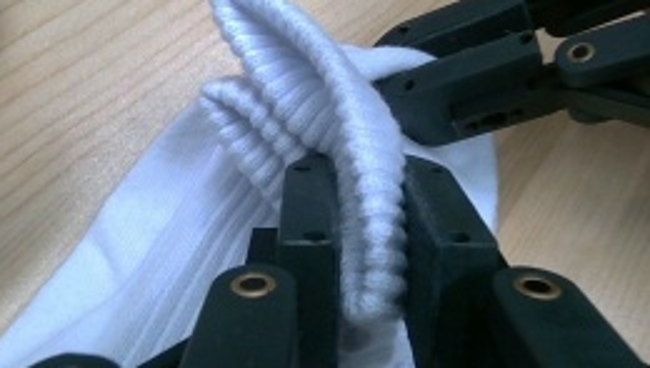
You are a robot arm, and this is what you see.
[request] depth from camera for the spot at (x=426, y=299)
(A) 8 cm
(B) 6 cm
[reply] A
[request] Could you check which is nearer to the camera, the spot at (x=133, y=189) or the spot at (x=373, y=211)?
(A) the spot at (x=133, y=189)
(B) the spot at (x=373, y=211)
[reply] B
[request] Estimate depth: the spot at (x=283, y=163).
(A) 9 cm
(B) 16 cm
[reply] B
[request] Using depth, how far is the spot at (x=283, y=163) from the spot at (x=378, y=229)?
(A) 1 cm
(B) 3 cm
(C) 2 cm
(D) 7 cm
[reply] D
